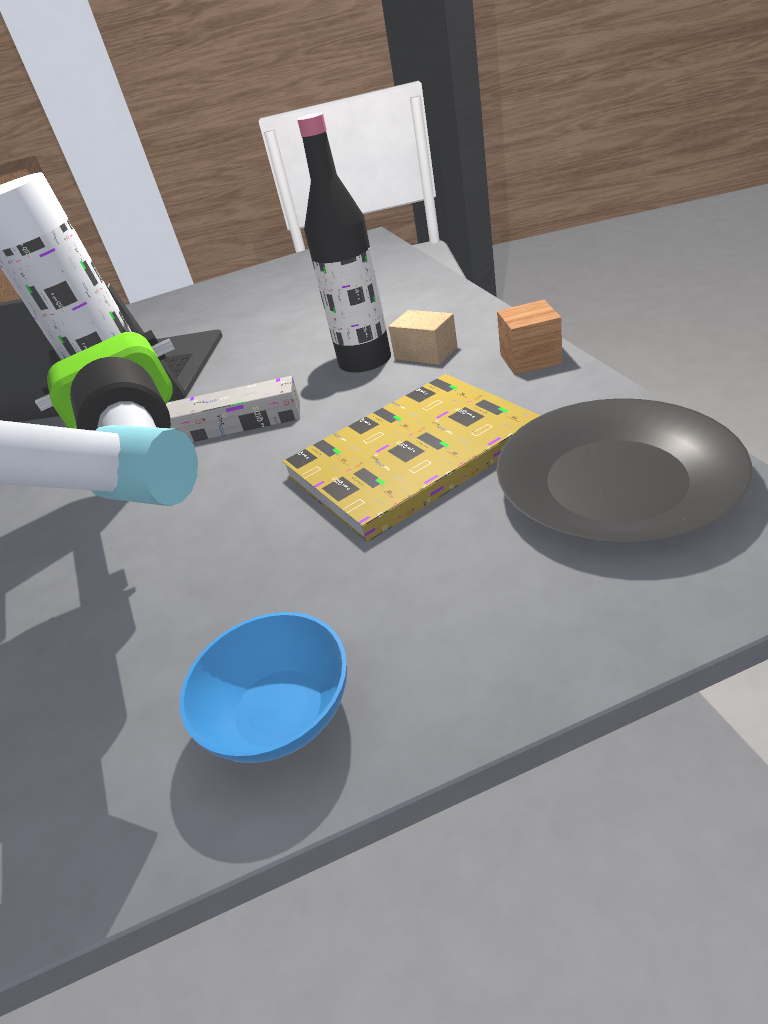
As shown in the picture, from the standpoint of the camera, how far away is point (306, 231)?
794 millimetres

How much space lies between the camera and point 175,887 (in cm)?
40.0

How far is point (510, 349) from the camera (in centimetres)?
79.4

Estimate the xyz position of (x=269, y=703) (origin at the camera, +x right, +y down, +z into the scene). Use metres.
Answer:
(-0.086, 0.144, 0.488)

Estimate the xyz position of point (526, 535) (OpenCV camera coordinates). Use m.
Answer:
(0.127, 0.021, 0.582)

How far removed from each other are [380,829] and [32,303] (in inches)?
21.87

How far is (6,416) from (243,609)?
62.5 cm

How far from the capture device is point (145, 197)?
2.841 meters

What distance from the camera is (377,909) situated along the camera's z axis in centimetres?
97.3

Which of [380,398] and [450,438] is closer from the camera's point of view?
[450,438]

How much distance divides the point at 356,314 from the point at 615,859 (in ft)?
2.841

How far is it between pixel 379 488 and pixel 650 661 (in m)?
0.295

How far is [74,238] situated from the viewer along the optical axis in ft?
2.008

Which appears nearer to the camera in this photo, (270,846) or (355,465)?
(270,846)

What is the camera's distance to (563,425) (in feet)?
2.214

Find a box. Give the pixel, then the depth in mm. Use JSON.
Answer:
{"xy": [423, 336], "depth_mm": 848}

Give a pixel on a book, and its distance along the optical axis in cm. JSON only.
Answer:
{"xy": [406, 453], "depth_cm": 68.1}

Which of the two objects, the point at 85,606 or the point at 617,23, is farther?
the point at 617,23

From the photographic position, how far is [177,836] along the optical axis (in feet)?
1.395
